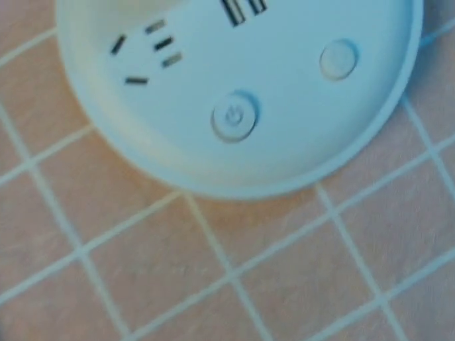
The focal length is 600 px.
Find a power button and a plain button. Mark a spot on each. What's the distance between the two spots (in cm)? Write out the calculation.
Power button: at (233, 117), depth ~ 21.0 cm
Plain button: at (338, 58), depth ~ 21.3 cm
Offset in the image plane ~ 4.3 cm
Depth offset = 21.3 - 21.0 = 0.3 cm
Total distance = sqrt(offset in the image plane**2 + depth offset**2) = sqrt(4.3**2 + 0.3**2) = 4.3 cm
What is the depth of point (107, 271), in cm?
24.0
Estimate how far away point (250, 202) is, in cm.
24.3
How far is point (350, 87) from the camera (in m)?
0.215
